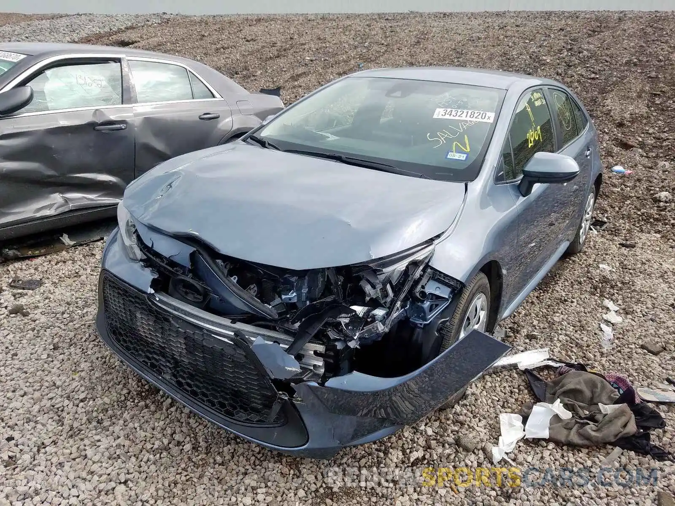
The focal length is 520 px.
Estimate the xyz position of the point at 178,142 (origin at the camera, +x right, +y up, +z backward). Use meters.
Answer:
(-1.48, 1.03, -4.84)

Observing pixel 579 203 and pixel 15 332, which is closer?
pixel 15 332

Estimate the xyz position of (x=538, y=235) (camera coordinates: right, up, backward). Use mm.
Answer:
(1283, 114, -3330)

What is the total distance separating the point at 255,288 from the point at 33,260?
9.15 ft

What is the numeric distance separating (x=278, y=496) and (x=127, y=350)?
1.01m

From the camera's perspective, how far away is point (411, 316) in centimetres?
223

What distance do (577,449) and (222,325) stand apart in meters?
1.90

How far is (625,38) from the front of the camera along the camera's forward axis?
12.0 metres

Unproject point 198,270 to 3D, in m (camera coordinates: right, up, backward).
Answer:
(-0.61, -0.08, -2.30)

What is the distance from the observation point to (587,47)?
38.2 feet

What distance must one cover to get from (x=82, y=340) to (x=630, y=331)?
3.68 meters

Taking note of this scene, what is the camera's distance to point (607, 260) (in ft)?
15.9

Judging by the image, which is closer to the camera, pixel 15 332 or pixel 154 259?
pixel 154 259

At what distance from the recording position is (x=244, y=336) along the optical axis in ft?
6.75

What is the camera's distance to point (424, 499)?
230cm

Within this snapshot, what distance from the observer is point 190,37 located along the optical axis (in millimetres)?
15141

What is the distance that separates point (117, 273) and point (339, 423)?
4.28ft

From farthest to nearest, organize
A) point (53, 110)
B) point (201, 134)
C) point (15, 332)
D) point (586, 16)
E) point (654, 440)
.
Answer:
point (586, 16) > point (201, 134) > point (53, 110) > point (15, 332) > point (654, 440)

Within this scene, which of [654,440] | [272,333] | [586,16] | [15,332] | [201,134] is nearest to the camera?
[272,333]

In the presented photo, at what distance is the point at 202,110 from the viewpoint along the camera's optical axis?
507 centimetres

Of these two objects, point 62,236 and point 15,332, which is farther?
point 62,236

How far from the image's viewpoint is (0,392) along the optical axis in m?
2.76

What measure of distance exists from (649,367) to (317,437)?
2429mm
